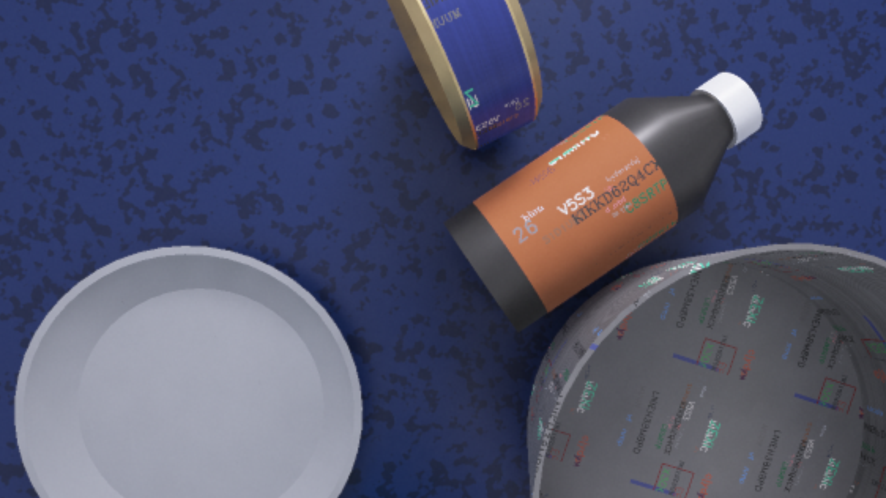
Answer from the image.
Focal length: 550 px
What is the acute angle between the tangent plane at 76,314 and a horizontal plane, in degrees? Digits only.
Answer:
34
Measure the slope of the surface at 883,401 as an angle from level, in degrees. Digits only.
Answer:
84
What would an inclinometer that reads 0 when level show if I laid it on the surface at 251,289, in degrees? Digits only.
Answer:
30
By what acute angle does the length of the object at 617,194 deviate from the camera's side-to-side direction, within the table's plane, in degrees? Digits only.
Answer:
34
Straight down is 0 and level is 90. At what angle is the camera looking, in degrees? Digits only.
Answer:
2
